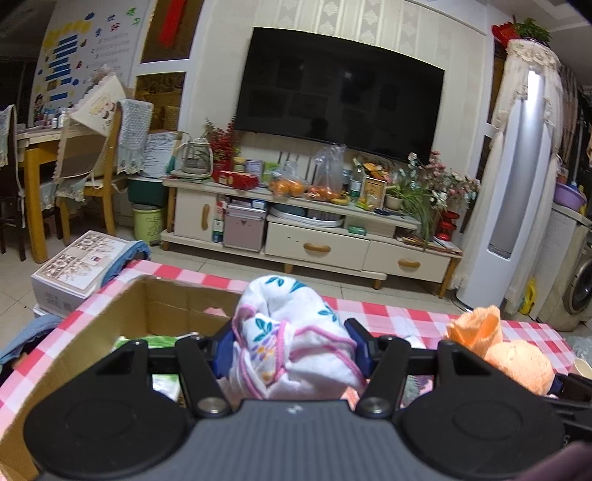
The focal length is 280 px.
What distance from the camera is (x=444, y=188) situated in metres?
1.466

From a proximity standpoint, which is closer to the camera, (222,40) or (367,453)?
(367,453)

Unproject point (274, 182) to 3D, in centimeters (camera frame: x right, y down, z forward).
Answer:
(-10.4, -38.9, 136.5)

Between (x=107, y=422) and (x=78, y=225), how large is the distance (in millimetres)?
2130

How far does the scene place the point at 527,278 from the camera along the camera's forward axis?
1.234m

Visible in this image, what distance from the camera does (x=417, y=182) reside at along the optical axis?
1.508 meters

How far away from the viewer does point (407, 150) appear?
1463 mm

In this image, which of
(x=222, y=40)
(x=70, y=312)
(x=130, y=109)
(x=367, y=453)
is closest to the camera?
(x=367, y=453)

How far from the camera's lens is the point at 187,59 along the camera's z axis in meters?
1.297

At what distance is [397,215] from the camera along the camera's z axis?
1.464m

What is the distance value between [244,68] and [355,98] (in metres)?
0.678

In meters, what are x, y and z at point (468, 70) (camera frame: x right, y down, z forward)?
(1.165, -1.259, 1.233)

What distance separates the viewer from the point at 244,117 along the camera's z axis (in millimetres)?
1441

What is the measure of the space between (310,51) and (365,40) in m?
0.375

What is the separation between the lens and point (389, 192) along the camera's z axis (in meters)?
1.541

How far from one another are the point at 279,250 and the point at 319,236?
22.1 centimetres

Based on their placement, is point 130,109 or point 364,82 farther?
point 364,82

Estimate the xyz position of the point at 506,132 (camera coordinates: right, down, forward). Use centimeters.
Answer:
(121.2, -72.3, 109.7)

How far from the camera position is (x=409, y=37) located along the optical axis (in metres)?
1.206

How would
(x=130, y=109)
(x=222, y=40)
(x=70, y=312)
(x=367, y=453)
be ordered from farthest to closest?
1. (x=222, y=40)
2. (x=130, y=109)
3. (x=70, y=312)
4. (x=367, y=453)

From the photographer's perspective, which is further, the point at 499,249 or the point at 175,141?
the point at 175,141

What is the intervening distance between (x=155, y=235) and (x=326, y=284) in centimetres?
106.2

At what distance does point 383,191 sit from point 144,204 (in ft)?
4.667
